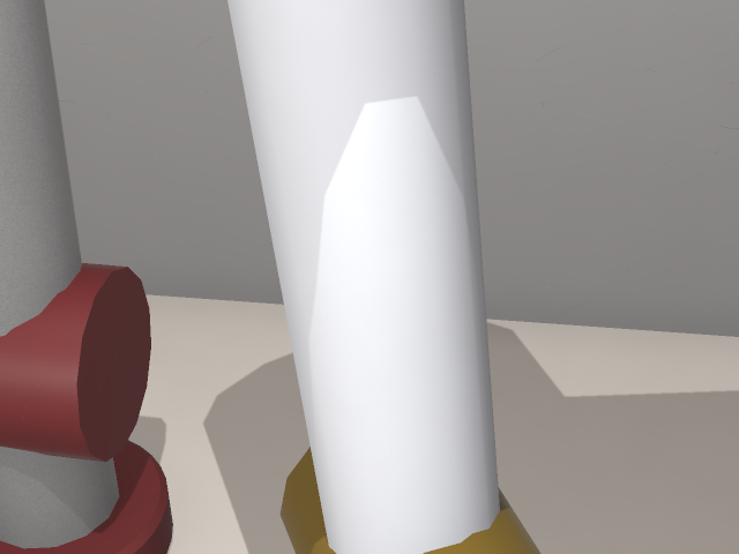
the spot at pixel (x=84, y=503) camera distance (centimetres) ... 66
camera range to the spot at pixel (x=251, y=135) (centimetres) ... 85
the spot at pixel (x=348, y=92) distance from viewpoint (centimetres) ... 34
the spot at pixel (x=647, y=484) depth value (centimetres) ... 75
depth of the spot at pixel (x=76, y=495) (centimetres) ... 65
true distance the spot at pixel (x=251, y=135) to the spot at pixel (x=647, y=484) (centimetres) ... 36
